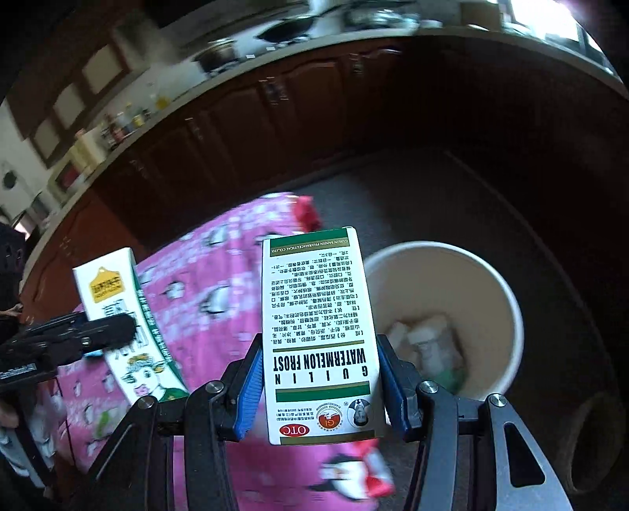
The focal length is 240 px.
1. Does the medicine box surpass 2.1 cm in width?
Yep
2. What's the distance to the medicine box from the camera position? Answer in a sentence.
The medicine box sits about 10.4 cm away.
